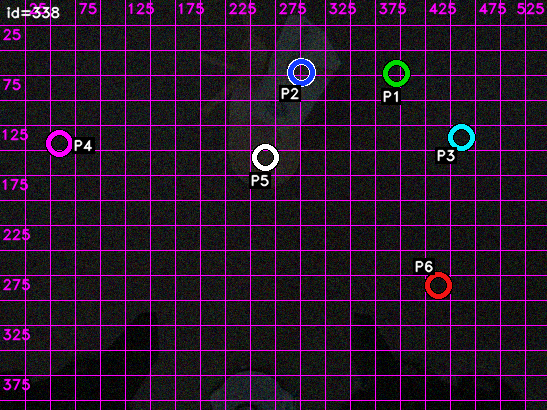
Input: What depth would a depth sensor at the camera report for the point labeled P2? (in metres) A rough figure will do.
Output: 0.36
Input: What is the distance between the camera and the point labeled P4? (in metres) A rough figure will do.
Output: 0.64
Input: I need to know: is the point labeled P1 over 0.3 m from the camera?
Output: Yes.
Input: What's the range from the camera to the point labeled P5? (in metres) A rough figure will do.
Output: 0.63
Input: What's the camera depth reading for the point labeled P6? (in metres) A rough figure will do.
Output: 0.70
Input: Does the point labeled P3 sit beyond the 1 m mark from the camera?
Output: No.
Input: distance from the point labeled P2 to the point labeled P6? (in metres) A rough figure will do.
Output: 0.56
